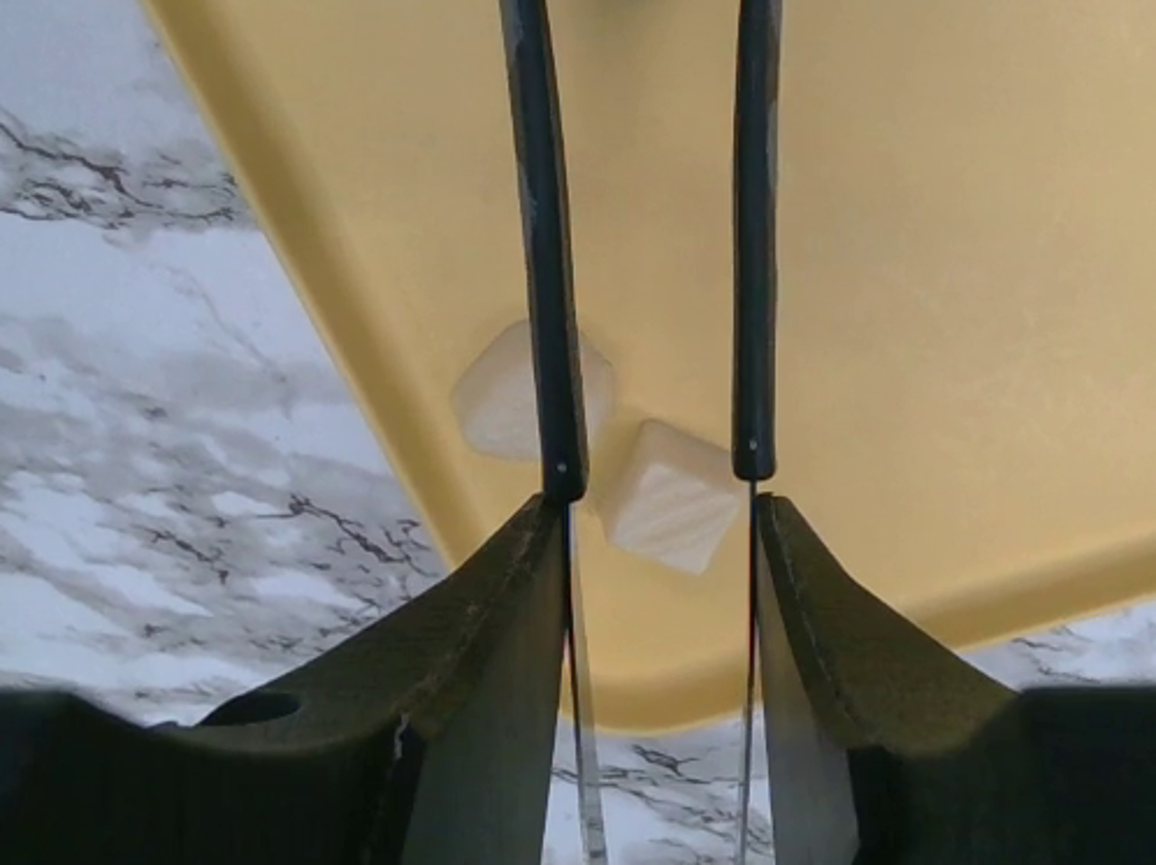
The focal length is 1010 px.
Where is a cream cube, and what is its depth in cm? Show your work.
Location: (669, 509)
Endpoints: (642, 555), (704, 444)
Size in pixels = sqrt((704 - 642)**2 + (555 - 444)**2) = 127 px
Actual size ~ 2.7 cm
Distance = focal length * actual size / size in pixels = 1010 * 2.7 / 127 = 21.5 cm
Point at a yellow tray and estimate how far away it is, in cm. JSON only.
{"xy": [1129, 15], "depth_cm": 18.8}
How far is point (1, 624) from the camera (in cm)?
24.0
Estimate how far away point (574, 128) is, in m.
0.19
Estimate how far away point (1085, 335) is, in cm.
21.7
